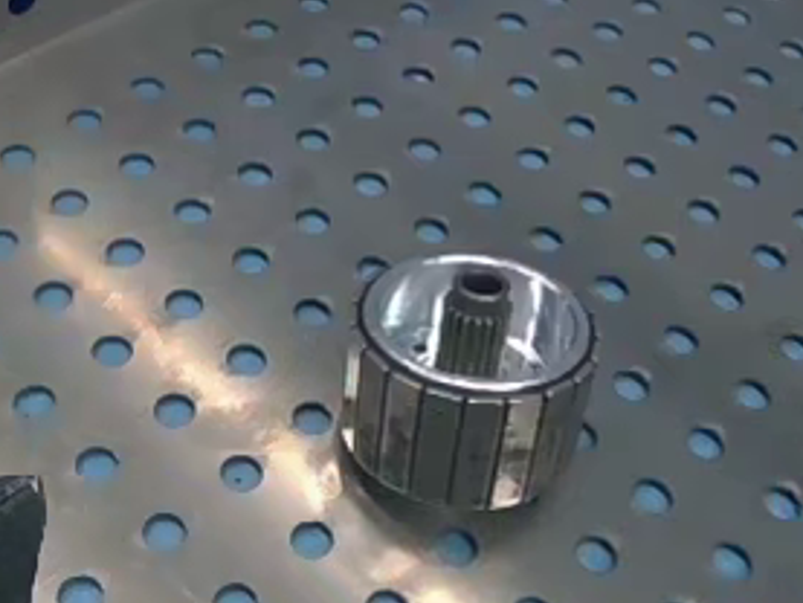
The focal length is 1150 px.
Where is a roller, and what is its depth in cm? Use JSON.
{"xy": [471, 384], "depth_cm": 16.9}
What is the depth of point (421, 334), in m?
0.184
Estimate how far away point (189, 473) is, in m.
0.190
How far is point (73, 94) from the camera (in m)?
0.241
